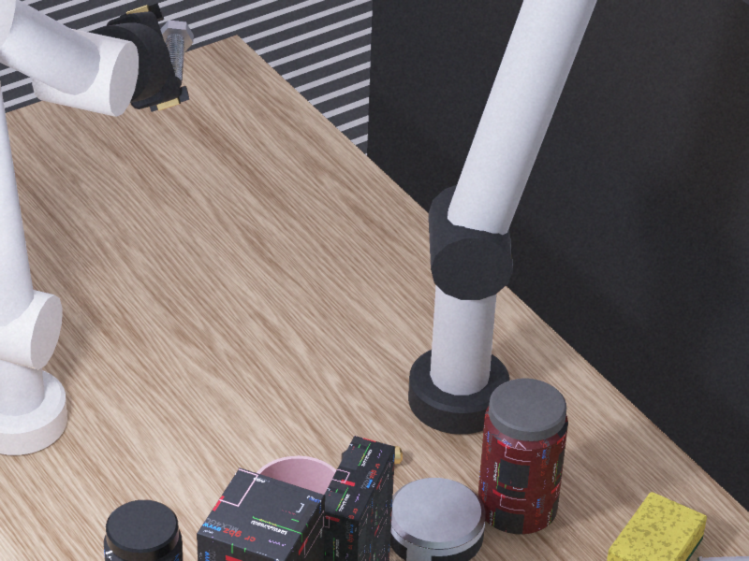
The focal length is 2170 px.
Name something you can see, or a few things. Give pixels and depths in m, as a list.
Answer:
- bolt [177, 44]: 2.185 m
- jar [522, 455]: 1.841 m

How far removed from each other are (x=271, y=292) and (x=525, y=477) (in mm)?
404

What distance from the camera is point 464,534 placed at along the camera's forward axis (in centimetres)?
186.2

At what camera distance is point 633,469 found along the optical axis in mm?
1977

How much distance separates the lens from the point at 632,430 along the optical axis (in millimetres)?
2016

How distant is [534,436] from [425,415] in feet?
0.631

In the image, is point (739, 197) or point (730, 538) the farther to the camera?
point (739, 197)

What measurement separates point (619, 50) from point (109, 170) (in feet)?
1.799

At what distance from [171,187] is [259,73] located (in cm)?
22.7

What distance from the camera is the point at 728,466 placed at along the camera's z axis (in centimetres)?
230.1

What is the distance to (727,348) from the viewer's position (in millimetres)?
2227

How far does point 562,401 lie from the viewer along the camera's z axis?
1.853 metres

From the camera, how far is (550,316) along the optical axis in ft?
8.221

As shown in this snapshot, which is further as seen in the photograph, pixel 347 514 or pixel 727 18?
pixel 727 18

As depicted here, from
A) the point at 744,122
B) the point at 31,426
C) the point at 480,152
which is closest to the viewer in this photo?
the point at 480,152

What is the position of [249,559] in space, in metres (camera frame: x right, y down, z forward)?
(-0.093, 0.208, 1.615)

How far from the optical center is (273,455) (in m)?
1.977

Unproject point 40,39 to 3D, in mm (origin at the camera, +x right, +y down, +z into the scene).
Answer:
(-271, -196, 1763)
